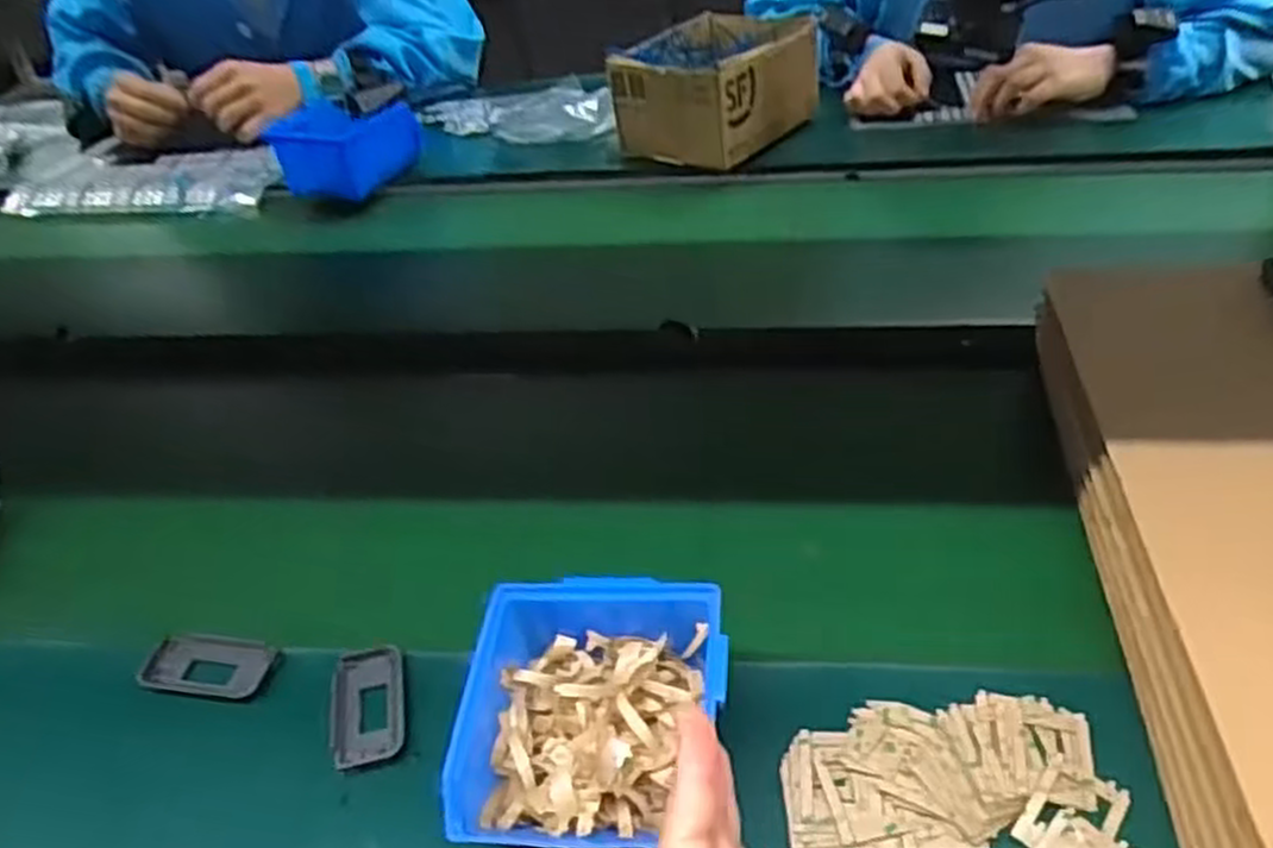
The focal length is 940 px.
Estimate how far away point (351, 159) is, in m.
0.986
